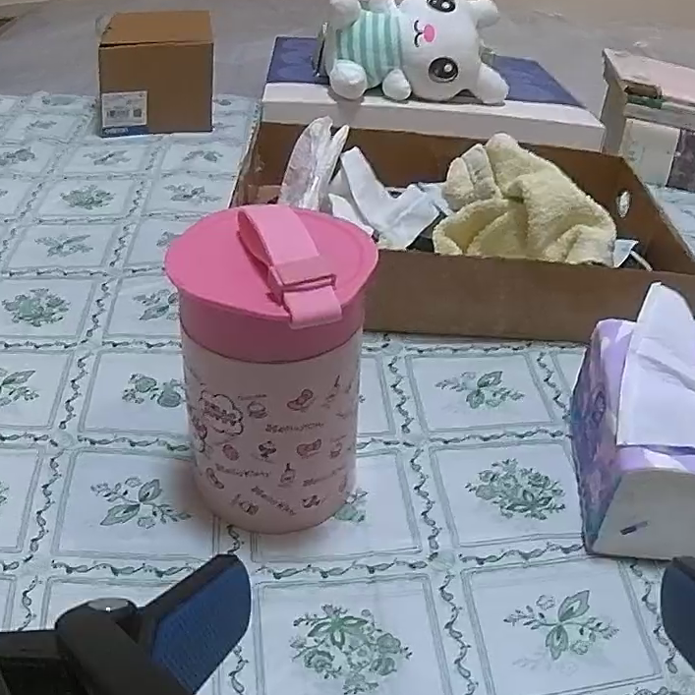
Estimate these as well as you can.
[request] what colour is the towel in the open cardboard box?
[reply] The towel is pale yellow.
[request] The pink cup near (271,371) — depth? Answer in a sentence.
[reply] The camera's distance to the pink cup near (271,371) comes out to 293 millimetres.
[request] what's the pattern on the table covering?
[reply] green floral sprigs in squares
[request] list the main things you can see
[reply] lidded cup, tissue pack, plush toy, cardboard boxes, towel, gripper jaws
